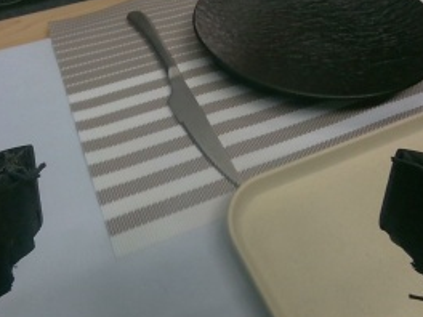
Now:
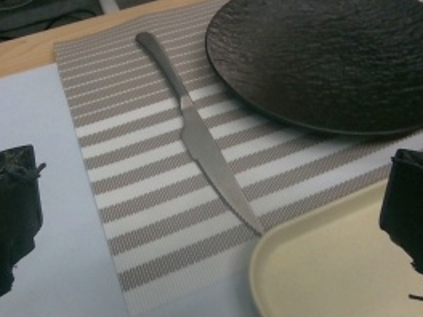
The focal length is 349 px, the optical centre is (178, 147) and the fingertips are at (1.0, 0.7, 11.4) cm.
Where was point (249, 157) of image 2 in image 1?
[232, 121]
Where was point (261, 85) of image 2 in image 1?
[246, 57]
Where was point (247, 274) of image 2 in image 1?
[226, 221]
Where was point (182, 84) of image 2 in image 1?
[171, 57]
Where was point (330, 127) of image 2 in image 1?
[310, 92]
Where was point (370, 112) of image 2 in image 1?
[346, 81]
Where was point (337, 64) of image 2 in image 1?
[317, 41]
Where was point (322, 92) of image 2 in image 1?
[303, 64]
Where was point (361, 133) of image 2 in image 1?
[338, 97]
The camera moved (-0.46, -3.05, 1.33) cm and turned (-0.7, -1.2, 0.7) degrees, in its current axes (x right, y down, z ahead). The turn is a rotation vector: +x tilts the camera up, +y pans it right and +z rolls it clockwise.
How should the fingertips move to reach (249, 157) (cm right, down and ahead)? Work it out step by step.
Match in image 1: (232, 121)
Lens distortion: small
Corrected for the turn = (232, 121) rotated by (0.7, 1.2, -0.7) degrees = (239, 116)
Parallax in y = 116 - 157 = -41 px
Pixels from centre = 116 - 147 = -31 px
Depth = (focal length * move down - pixels from centre * move ahead) / parallax = (349 * (-3.05) - (-31) * 1.33) / (-41) = (-1064.45 - (-41.23)) / (-41) = -1023.22 / (-41) = 25.0 cm
Right of the camera = (x - centre x) * depth / focal length = (249 - 178) * 25.0 / 349 = 5.1 cm
Down from the camera = (y - centre y) * depth / focal length = (157 - 147) * 25.0 / 349 = 0.7 cm
Offset = (right, down, depth) - fingertips = (5.1, 0.7, 25.0) - (1.0, 0.7, 11.4) = (4.1, 0.0, 13.6) cm
Would closing now pinch that exact spot? no
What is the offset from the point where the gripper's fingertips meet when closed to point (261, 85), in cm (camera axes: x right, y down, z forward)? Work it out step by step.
Match in image 1: (246, 57)
Lens distortion: small
Corrected for the turn = (246, 57) rotated by (0.7, 1.2, -0.7) degrees = (253, 51)
Parallax in y = 51 - 85 = -34 px
Pixels from centre = 51 - 147 = -96 px
Depth = (focal length * move down - pixels from centre * move ahead) / parallax = (349 * (-3.05) - (-96) * 1.33) / (-34) = (-1064.45 - (-127.68)) / (-34) = -936.77 / (-34) = 27.6 cm
Right of the camera = (x - centre x) * depth / focal length = (261 - 178) * 27.6 / 349 = 6.6 cm
Down from the camera = (y - centre y) * depth / focal length = (85 - 147) * 27.6 / 349 = -4.9 cm
Offset = (right, down, depth) - fingertips = (6.6, -4.9, 27.6) - (1.0, 0.7, 11.4) = (5.6, -5.6, 16.2) cm
Would closing now pinch that exact spot? no
